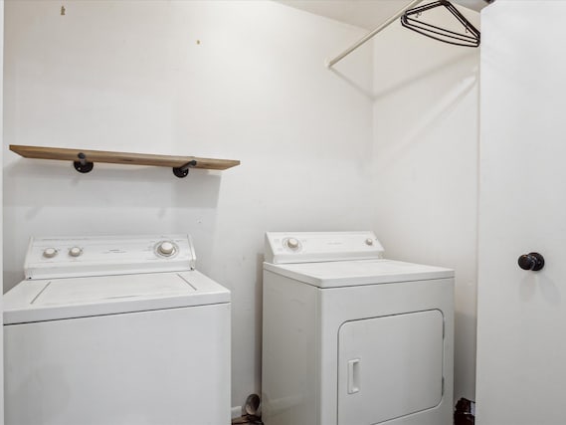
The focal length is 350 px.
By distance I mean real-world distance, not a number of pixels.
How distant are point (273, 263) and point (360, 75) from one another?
1.44 m

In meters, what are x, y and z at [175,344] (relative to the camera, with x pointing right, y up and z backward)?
(-0.34, -0.42, -1.10)

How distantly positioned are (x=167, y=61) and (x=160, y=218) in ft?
2.72

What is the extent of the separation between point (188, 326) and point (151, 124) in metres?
1.13

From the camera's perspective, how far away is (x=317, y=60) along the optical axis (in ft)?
7.37

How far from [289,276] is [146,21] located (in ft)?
4.87

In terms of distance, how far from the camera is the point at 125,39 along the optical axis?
5.79ft

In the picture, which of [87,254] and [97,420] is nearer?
[97,420]

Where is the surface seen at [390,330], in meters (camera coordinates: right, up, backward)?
(0.45, -0.50, -1.49)

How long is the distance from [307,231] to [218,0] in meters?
1.42

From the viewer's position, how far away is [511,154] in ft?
3.86

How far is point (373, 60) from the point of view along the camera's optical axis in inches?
95.4

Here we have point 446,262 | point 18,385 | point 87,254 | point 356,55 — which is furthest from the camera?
point 356,55

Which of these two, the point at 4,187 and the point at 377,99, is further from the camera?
the point at 377,99

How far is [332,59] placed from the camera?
88.7 inches

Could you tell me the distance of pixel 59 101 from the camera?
1643mm

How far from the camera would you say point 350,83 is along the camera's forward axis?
7.70 ft

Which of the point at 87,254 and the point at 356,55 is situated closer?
the point at 87,254

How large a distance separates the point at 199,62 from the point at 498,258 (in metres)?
1.71

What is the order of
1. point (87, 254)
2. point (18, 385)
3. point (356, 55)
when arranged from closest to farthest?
point (18, 385) → point (87, 254) → point (356, 55)

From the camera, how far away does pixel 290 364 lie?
160 centimetres

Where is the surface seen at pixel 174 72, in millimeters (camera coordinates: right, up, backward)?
(-576, 745, -1863)

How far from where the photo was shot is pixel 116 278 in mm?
1473
